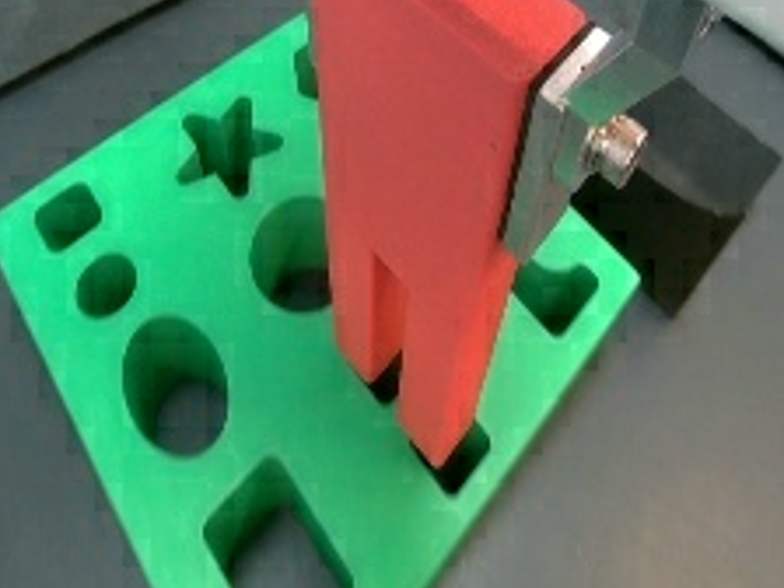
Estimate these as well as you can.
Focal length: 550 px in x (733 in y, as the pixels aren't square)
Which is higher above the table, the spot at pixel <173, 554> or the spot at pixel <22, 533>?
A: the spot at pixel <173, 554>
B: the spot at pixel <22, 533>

A

